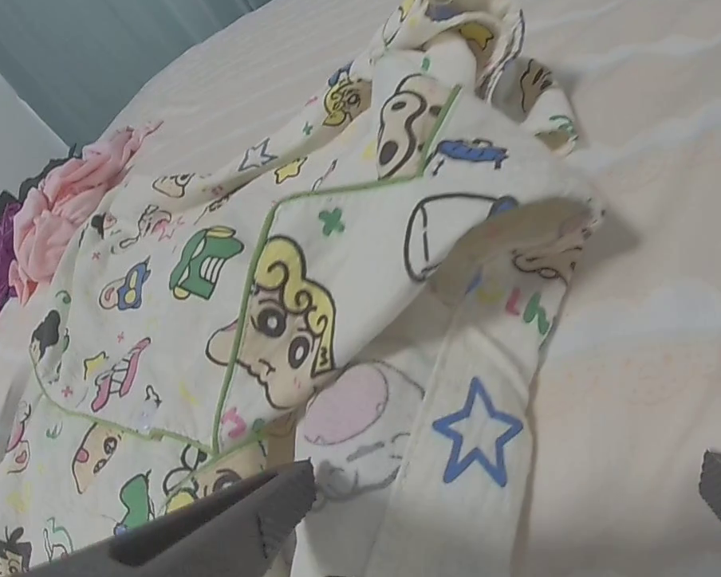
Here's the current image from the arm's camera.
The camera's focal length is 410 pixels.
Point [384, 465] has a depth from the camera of 4.1 inches.
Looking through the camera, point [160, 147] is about 21.3 inches away.
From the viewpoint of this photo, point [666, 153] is 4.6 inches away.
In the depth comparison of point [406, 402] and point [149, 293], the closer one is point [406, 402].
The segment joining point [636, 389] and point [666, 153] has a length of 3.6 inches.
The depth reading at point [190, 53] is 49.2 inches.
